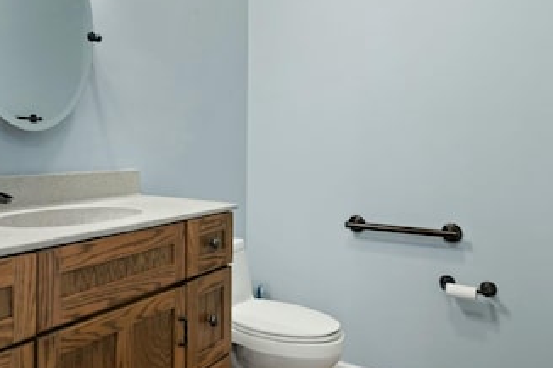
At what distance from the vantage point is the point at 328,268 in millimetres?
2444

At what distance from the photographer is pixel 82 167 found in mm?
1623

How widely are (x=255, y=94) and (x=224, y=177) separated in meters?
0.50

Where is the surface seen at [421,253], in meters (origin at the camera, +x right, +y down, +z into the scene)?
(0.62, 0.30, 2.26)

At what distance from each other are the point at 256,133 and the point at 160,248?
141 centimetres

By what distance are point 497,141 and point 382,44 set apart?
642 mm

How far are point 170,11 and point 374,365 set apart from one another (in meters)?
1.89

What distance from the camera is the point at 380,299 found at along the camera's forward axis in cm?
234

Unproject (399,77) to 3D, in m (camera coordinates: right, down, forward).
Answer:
(0.54, -0.49, 2.24)

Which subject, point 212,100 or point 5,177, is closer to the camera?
point 5,177

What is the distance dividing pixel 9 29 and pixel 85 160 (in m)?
0.51

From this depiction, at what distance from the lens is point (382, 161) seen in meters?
2.30

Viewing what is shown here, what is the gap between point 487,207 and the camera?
213 centimetres

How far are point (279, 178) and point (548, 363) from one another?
1343mm

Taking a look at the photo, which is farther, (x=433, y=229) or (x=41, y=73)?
(x=433, y=229)

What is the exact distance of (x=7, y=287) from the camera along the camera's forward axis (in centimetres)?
85

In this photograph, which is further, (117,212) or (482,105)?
(482,105)

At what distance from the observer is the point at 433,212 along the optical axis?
2.22 metres

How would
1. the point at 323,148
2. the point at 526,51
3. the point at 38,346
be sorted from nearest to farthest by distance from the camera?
the point at 38,346
the point at 526,51
the point at 323,148

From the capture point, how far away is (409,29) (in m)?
2.20

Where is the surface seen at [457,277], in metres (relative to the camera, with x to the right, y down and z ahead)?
(0.75, 0.39, 2.20)

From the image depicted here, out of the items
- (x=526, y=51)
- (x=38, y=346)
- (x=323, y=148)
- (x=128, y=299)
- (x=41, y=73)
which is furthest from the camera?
(x=323, y=148)

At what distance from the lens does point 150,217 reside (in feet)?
4.10
